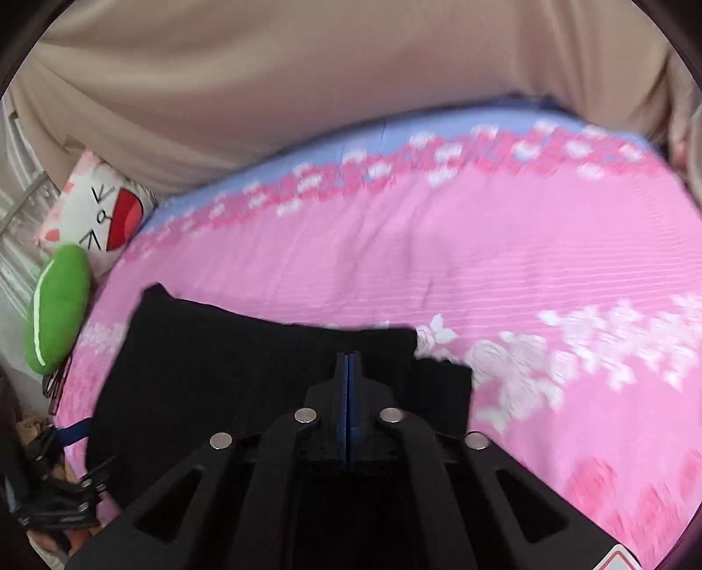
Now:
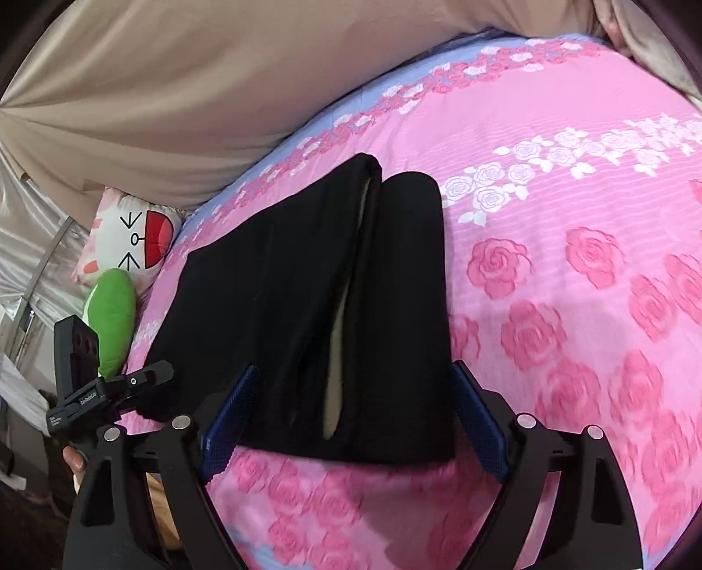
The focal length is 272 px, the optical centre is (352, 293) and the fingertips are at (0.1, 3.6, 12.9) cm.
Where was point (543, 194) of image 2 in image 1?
[574, 406]
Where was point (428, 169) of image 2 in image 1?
[457, 309]
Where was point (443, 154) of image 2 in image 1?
[478, 291]
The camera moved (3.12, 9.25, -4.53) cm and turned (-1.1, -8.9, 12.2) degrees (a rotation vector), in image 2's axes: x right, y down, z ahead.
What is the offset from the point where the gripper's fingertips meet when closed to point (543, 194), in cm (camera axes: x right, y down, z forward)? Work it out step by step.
In image 1: (574, 406)
Lens distortion: too large to triangulate
Estimated depth ~ 12.7 cm
Right of the camera ~ 11.6 cm
Down from the camera ~ -6.0 cm
From the fingertips = (right, down, depth) - fingertips = (11.6, -6.0, 12.7) - (0.1, 3.6, 12.9) = (11.5, -9.6, -0.2) cm
Between the fingers? no
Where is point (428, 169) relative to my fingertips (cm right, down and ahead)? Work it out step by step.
In image 1: (457, 309)
Lens distortion: too large to triangulate
Estimated depth ~ 20.2 cm
Right of the camera ~ 6.3 cm
Down from the camera ~ -10.3 cm
From the fingertips = (right, down, depth) - fingertips = (6.3, -10.3, 20.2) - (0.1, 3.6, 12.9) = (6.2, -13.9, 7.3) cm
Between the fingers? no
